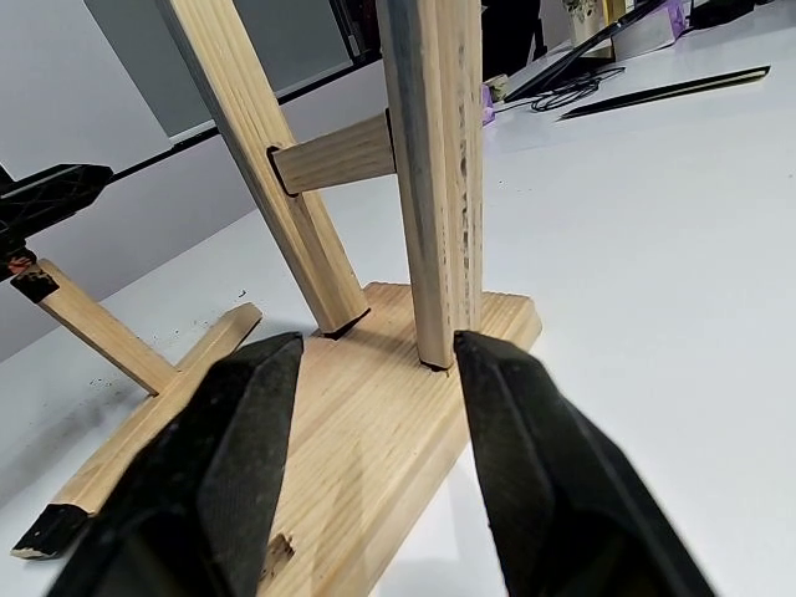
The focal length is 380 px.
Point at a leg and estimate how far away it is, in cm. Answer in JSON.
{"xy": [429, 36], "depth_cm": 11.5}
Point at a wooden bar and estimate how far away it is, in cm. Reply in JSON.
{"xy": [352, 154], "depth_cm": 17.5}
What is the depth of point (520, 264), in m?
0.28
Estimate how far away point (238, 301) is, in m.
0.45
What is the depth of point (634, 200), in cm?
28.4
